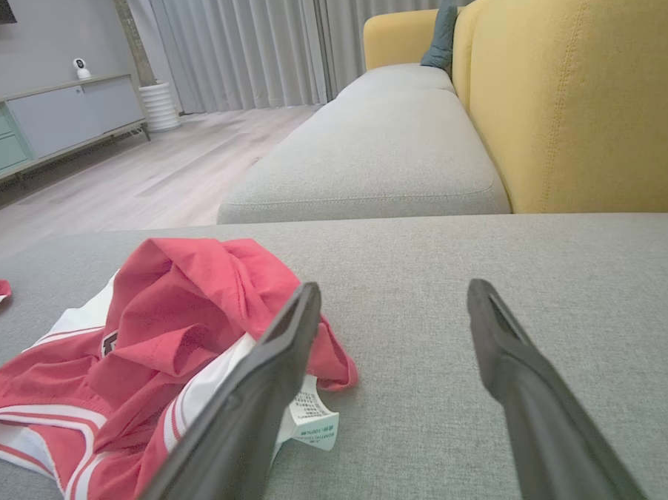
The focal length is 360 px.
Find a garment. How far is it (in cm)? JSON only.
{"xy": [136, 353], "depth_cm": 20.6}
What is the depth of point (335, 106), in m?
1.309
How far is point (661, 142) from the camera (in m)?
0.490
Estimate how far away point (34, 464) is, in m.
0.220
